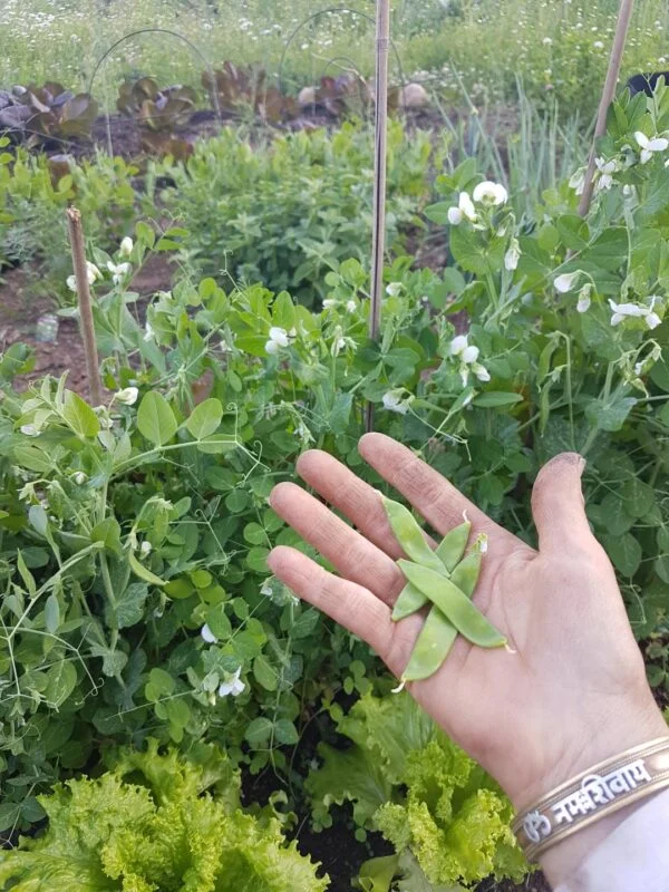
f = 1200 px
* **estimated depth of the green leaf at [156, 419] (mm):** 976
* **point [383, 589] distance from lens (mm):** 1038
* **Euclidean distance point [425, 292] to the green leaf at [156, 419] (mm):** 307
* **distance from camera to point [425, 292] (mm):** 1136
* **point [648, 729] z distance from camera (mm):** 924
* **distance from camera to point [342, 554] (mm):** 1037
